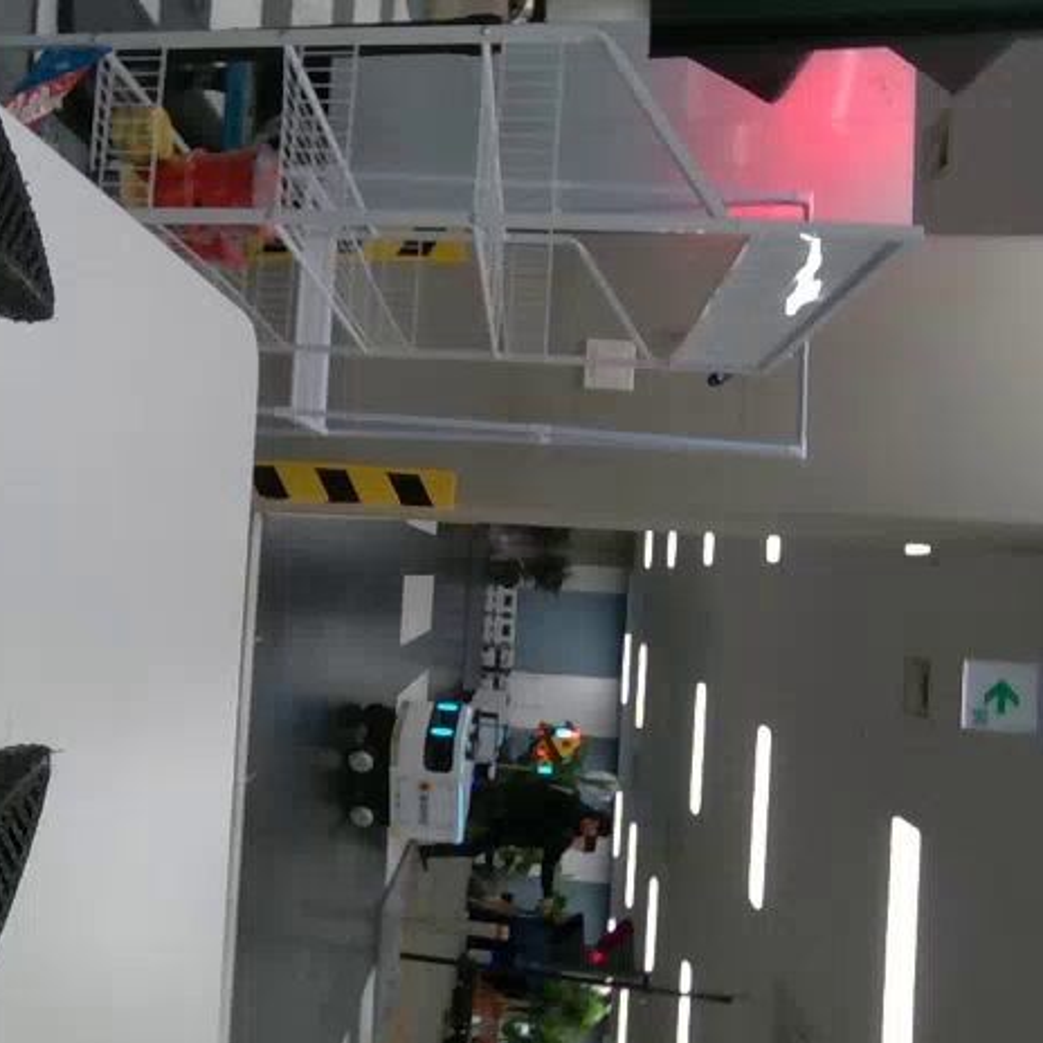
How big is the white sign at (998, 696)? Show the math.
Actual span ≈ 24.2 cm
Edge pixels: (964, 695), (1042, 698)
Span in the image = √((1042 - 964)² + (698 - 695)²) = 78 px
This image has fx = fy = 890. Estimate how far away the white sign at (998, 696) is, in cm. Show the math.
Distance = focal length × actual span / span in the image = 890 × 24.2 / 78 = 276.1 cm
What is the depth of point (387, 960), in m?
6.496
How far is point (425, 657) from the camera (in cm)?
824.6
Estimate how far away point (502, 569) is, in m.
11.631
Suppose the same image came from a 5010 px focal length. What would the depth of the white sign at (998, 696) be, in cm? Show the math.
Distance = focal length × actual span / span in the image = 5010 × 24.2 / 78 = 1554.4 cm
